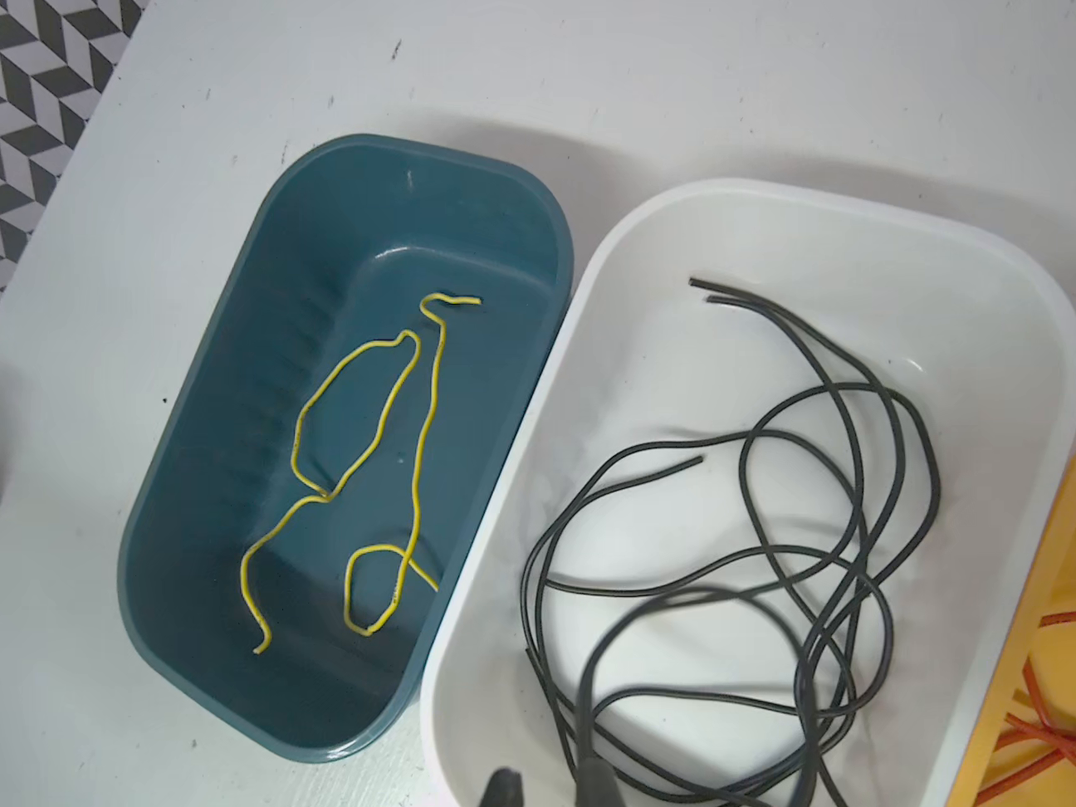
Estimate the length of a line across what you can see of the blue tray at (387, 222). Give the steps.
Physical span ≈ 25.5 cm
Edge pixels: (226, 720), (450, 150)
Span in pixels = √((450 − 226)² + (720 − 150)²) = 612 px
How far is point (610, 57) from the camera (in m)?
0.322
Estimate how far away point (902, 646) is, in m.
0.211
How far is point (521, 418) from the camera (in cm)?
21.9
